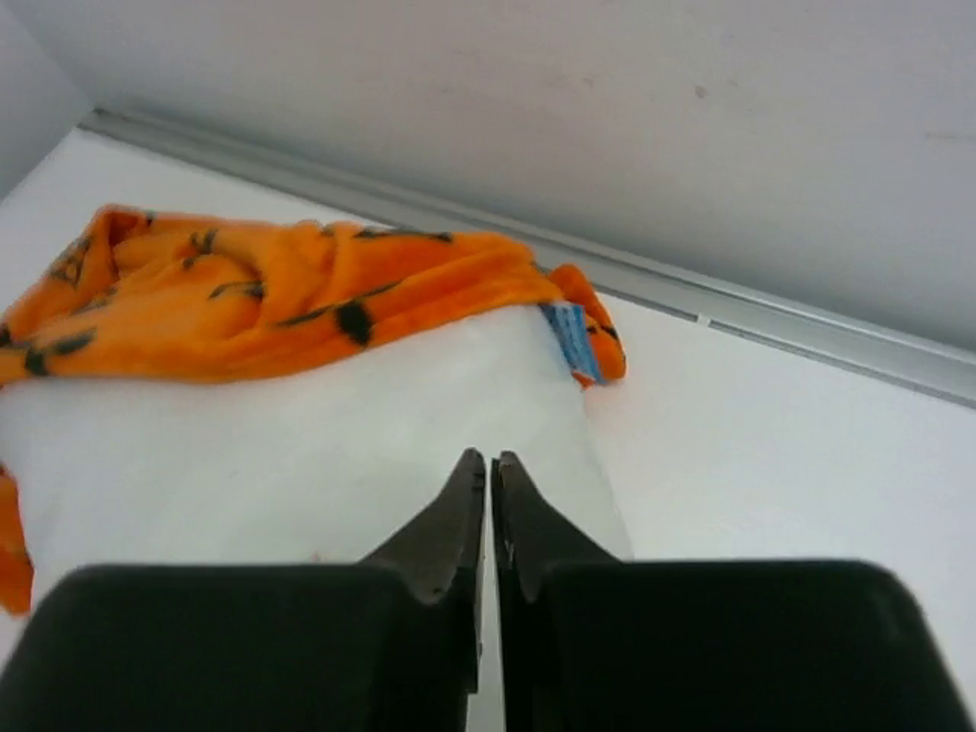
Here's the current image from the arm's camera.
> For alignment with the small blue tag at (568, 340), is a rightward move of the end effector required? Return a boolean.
True
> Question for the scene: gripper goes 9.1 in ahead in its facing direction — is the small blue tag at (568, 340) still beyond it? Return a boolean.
False
